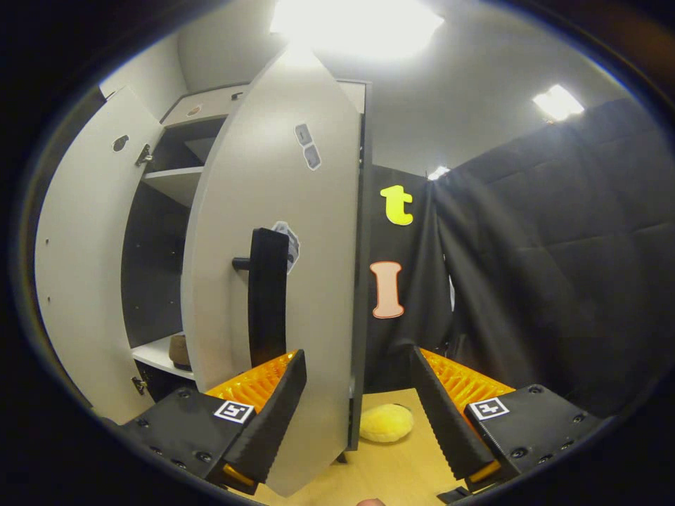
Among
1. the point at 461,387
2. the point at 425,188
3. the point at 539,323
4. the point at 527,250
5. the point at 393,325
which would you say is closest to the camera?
the point at 461,387

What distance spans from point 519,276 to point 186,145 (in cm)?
121.0

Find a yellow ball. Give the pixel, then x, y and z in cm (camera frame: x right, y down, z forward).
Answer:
[387,424], at (12.4, 54.3, 43.7)

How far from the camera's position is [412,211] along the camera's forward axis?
123.3 cm

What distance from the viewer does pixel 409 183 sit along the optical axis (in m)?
1.292

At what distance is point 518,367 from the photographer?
51.3 cm

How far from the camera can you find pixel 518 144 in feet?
2.089

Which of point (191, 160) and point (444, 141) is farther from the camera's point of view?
point (444, 141)

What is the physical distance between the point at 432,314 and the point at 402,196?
781 millimetres

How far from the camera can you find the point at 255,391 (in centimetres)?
8.8

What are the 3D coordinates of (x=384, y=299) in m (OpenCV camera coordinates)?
(0.236, 0.266, 1.084)

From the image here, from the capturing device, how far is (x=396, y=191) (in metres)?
1.256

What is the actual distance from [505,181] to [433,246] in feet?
1.849

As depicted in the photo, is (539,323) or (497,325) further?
(497,325)

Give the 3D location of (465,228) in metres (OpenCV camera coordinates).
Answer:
(0.623, -0.143, 0.963)

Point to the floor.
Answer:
(391,470)

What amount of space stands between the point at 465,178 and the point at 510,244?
0.511m

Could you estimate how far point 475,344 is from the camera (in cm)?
78.1

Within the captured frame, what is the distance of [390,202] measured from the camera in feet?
4.026
